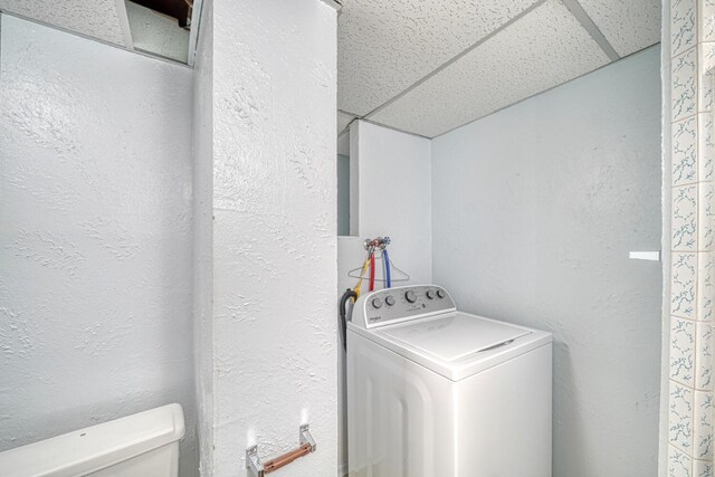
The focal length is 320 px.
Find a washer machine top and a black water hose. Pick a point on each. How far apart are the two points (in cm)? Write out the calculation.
Washer machine top: pixel (439, 332), depth ≈ 142.3 cm
Black water hose: pixel (344, 314), depth ≈ 167.9 cm
Difference in the image plane ≈ 43.3 cm
Depth difference = 167.9 - 142.3 = 25.6 cm
Straight-line distance = √(difference in the image plane² + depth difference²) = √(43.3² + 25.6²) = 50.3 cm
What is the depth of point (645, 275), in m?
1.23
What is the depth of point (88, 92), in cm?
113.2
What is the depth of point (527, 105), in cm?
157.1
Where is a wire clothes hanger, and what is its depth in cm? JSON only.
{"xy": [392, 266], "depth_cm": 189.9}
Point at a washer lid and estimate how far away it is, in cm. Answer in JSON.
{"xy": [455, 335], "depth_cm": 137.5}
